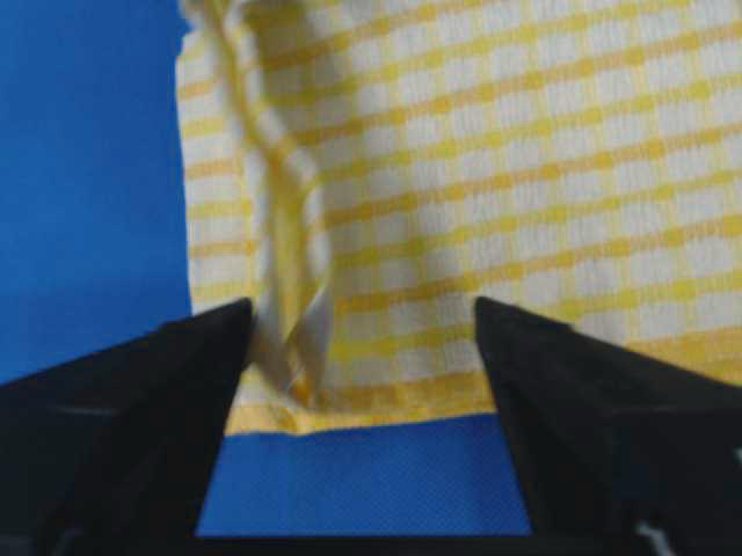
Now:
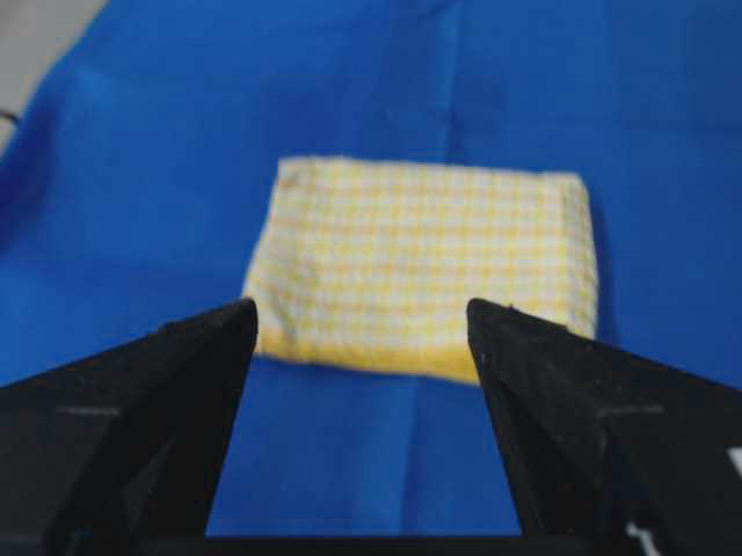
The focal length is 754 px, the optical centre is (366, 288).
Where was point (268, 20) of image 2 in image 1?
out of view
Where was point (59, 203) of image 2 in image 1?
out of view
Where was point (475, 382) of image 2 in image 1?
hidden
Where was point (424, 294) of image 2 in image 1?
[494, 240]
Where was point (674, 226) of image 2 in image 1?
out of view
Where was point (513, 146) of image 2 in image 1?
out of view
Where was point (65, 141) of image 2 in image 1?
out of view
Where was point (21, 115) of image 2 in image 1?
out of view
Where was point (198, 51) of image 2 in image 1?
out of view
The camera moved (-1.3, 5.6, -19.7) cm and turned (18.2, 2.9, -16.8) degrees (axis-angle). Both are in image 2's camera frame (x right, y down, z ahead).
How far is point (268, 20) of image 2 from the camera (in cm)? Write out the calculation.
Match in image 1: out of view, so can't triangulate
Depth by eye: about 55.4 cm
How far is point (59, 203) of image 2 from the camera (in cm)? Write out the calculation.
Match in image 1: out of view, so can't triangulate
Depth by eye: about 46.1 cm
